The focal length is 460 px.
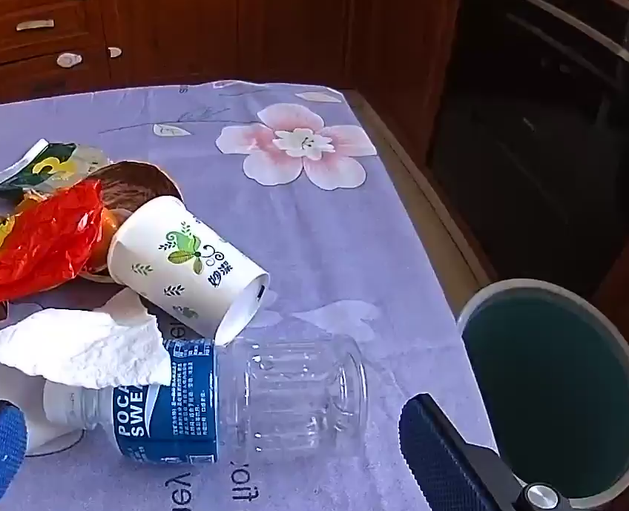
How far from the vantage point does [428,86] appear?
107.5 centimetres

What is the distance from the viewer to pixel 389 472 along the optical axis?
0.756 feet

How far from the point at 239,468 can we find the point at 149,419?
0.07m

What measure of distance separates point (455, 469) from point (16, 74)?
152.3cm

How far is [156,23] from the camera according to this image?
1175 mm

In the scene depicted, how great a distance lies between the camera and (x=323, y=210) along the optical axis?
383mm

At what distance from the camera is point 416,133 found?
118.6cm

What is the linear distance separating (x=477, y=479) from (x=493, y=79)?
2.979 ft

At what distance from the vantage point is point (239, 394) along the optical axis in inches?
9.98

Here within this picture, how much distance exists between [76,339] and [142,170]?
0.18 m

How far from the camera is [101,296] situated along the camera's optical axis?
28.8cm

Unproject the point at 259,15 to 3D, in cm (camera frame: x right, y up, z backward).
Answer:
(-13.6, 73.1, -125.0)

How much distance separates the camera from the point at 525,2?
66.8 cm

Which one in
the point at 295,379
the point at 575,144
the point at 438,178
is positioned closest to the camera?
the point at 295,379

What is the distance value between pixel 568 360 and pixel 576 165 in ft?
1.18

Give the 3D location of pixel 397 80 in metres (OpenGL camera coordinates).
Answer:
(0.255, 0.497, -1.235)

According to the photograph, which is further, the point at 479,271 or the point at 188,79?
the point at 188,79

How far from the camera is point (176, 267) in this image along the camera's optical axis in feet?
0.80

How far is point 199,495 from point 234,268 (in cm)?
12.6

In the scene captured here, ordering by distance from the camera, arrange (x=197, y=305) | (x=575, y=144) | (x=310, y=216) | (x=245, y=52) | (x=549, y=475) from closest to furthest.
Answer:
(x=197, y=305) < (x=310, y=216) < (x=549, y=475) < (x=575, y=144) < (x=245, y=52)

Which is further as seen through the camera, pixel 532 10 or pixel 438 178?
pixel 438 178

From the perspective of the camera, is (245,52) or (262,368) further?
(245,52)

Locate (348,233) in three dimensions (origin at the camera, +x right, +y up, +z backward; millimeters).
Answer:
(28, 18, -366)
